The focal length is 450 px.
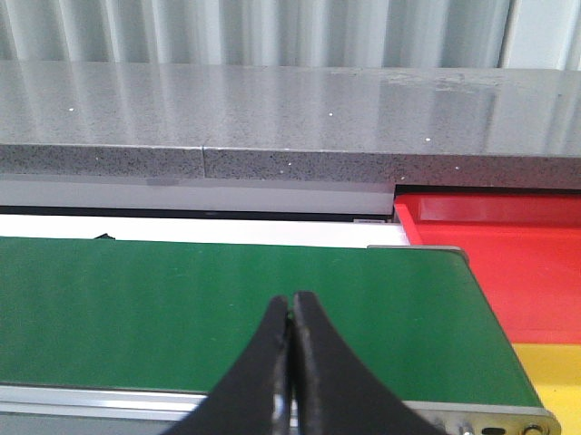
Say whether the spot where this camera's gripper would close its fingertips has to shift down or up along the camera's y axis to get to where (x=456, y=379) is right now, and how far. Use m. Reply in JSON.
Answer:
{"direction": "down", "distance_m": 0.060}

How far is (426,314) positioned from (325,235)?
238 mm

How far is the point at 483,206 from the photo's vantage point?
52.1 centimetres

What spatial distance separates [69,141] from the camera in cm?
52.2

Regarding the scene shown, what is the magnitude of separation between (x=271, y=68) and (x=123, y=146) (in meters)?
0.530

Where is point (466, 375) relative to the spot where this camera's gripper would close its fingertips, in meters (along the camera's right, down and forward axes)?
(0.093, 0.059, 0.126)

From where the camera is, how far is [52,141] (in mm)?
522

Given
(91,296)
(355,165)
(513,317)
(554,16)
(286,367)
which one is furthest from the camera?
(554,16)

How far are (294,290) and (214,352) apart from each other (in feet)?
0.245

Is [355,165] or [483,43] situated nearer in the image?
[355,165]

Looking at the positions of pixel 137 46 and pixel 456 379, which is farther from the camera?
pixel 137 46

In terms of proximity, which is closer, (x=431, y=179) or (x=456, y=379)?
(x=456, y=379)

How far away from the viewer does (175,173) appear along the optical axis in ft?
1.700

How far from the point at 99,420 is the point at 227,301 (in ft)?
0.320

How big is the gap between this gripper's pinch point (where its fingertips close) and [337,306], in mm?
183

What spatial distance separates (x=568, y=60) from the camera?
95.0cm

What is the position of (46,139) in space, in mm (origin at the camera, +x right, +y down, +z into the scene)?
(-283, -80, 529)

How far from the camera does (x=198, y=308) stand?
0.960 ft

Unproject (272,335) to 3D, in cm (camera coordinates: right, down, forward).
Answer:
(-0.3, 2.6, 9.0)

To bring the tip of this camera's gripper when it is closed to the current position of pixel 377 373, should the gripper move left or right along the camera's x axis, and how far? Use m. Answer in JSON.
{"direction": "right", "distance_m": 0.045}

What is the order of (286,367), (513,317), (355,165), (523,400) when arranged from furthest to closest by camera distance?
(355,165) → (513,317) → (523,400) → (286,367)

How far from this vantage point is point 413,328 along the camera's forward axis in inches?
10.88

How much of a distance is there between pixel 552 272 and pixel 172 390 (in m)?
0.390

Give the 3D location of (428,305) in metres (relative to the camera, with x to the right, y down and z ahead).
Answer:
(0.093, 0.065, 0.295)

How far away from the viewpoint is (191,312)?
289 millimetres

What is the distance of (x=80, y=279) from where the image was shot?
1.051 feet
